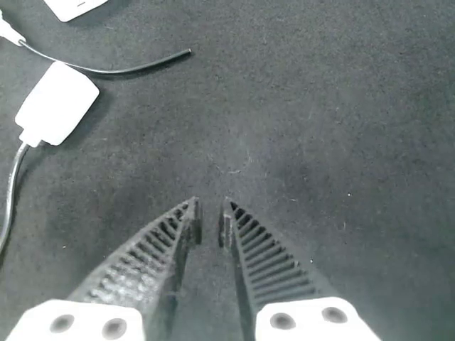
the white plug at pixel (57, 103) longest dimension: 0.056 metres
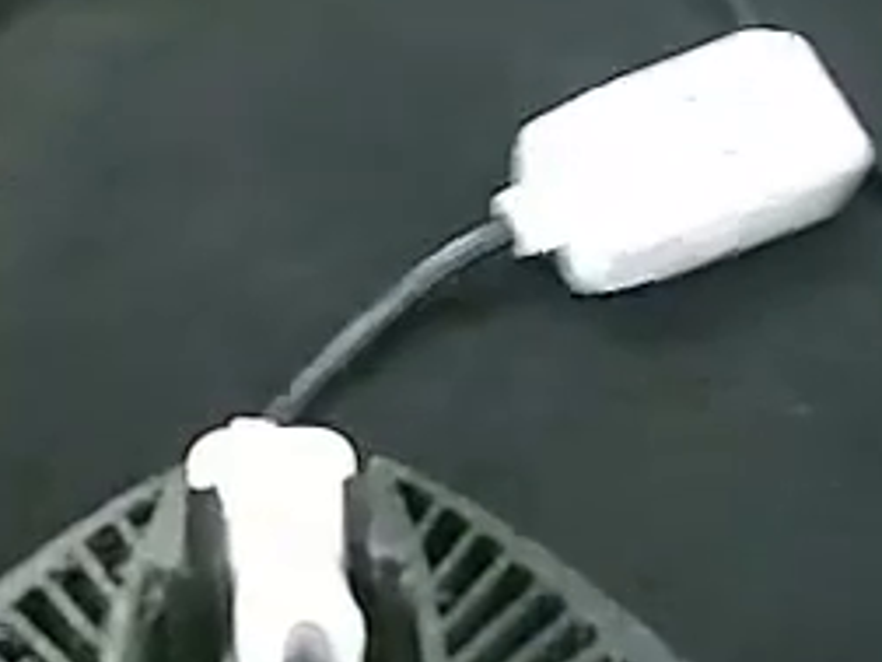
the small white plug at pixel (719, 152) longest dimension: 0.058 metres
